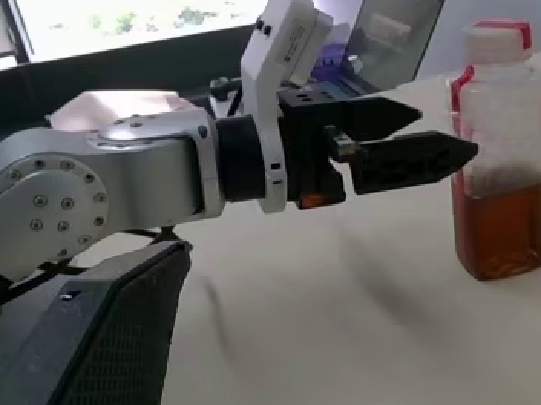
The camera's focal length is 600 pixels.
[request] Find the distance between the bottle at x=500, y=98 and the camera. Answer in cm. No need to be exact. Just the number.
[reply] 35
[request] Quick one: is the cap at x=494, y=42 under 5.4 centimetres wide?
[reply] Yep.
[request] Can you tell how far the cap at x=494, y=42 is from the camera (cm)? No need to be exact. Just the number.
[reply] 35
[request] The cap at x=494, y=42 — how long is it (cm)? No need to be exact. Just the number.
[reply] 4
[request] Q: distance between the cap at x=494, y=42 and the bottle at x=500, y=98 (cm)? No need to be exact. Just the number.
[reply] 3
